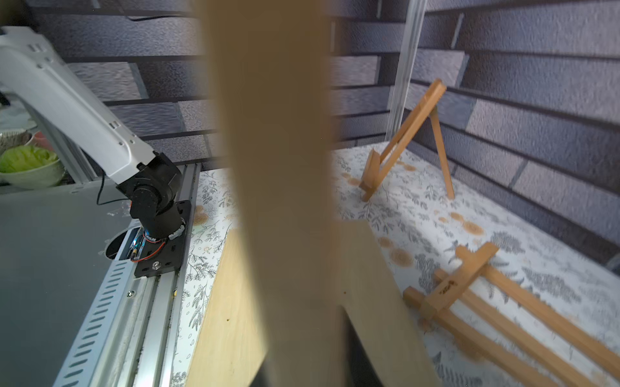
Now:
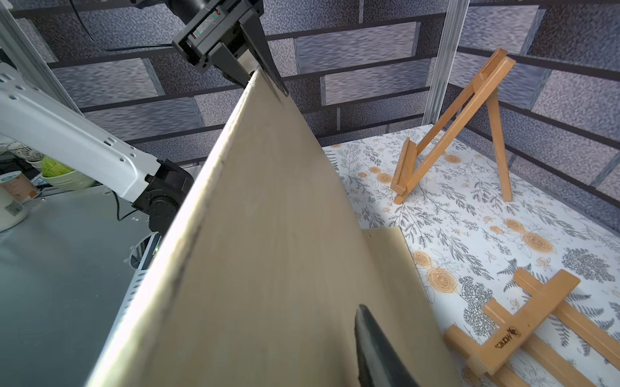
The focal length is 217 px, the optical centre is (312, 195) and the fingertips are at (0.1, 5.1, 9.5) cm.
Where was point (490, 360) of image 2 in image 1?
[435, 302]
